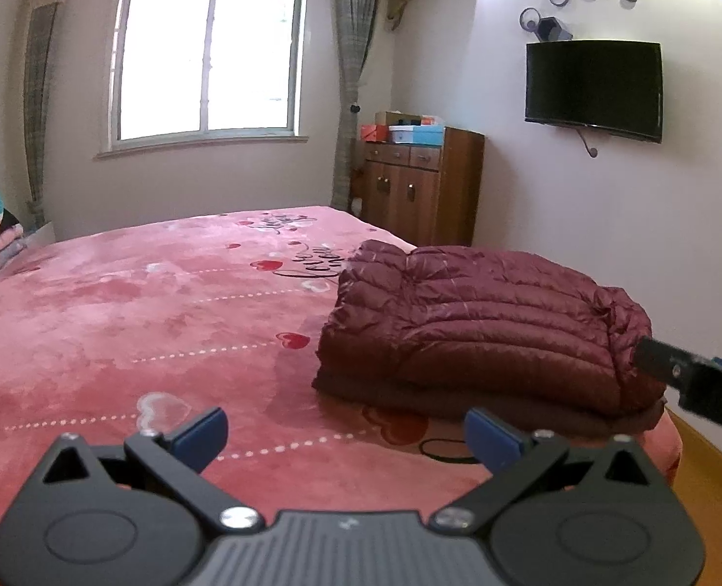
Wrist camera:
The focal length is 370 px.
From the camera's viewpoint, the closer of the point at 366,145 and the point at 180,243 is the point at 180,243.
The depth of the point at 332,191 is 2.7 m.
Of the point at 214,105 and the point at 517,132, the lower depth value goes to the point at 517,132.
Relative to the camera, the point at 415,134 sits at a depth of 1.9 m.
